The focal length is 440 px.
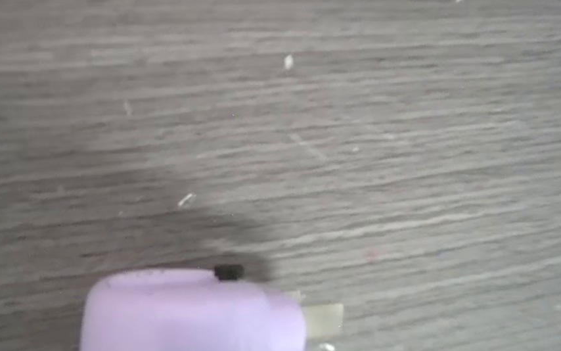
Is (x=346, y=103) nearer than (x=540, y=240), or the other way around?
(x=346, y=103)

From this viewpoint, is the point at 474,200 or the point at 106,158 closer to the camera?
the point at 106,158

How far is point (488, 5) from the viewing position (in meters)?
0.15

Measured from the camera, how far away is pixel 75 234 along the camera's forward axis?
0.307 feet

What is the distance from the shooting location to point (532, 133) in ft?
0.51

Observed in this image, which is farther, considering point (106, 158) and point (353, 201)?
point (353, 201)

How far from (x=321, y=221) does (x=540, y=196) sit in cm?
7.2

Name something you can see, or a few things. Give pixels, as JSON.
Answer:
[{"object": "held purple flashlight", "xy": [179, 349]}]

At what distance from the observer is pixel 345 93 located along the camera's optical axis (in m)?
0.13

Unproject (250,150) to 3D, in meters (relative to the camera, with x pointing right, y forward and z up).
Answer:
(-0.008, 0.114, 0.006)

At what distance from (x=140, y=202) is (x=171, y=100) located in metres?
0.02

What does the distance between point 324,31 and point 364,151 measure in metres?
0.03

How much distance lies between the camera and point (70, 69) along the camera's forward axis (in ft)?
0.31

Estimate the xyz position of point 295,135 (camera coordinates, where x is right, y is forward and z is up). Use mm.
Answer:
(3, 120, 10)

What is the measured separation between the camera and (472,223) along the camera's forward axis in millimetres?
144

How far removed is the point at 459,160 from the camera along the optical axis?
0.467 feet

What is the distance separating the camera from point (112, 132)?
9.8cm

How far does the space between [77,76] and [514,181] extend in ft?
0.42
